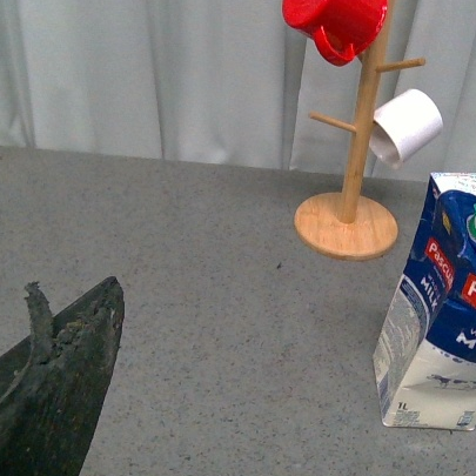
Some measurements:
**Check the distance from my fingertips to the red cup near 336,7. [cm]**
Distance is 35.7 cm.

